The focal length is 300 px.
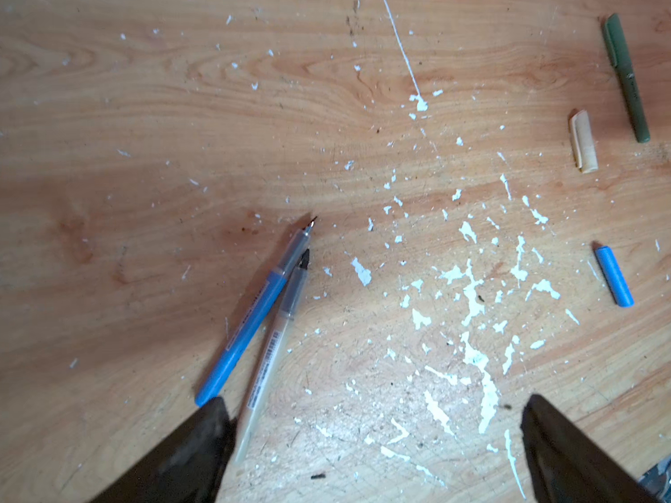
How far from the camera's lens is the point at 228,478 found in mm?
189

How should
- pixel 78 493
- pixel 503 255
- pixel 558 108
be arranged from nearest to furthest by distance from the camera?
pixel 78 493
pixel 503 255
pixel 558 108

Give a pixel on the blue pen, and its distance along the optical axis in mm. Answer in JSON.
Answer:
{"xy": [248, 321], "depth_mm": 190}

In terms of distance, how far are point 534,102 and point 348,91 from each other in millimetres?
188

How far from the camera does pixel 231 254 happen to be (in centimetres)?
20.1

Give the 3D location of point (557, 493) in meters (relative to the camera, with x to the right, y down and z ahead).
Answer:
(0.051, 0.052, 0.064)

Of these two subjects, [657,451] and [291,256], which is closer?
[291,256]

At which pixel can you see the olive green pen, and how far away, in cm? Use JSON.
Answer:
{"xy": [627, 78], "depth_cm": 28.6}

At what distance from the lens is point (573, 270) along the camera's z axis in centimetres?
25.4

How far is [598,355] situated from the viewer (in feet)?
0.82

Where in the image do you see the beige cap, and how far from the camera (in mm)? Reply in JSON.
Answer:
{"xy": [582, 141], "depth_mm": 263}

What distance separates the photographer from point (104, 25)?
19.9 cm

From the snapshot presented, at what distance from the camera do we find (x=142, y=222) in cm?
19.3

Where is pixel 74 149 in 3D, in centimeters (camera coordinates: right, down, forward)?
(-14.7, -5.5, 19.0)

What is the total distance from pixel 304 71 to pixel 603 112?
12.47 inches

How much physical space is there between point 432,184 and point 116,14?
23.4cm

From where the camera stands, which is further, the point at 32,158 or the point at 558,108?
the point at 558,108

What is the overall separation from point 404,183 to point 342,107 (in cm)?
7.2

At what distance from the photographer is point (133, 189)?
194 millimetres

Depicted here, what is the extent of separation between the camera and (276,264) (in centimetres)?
20.5
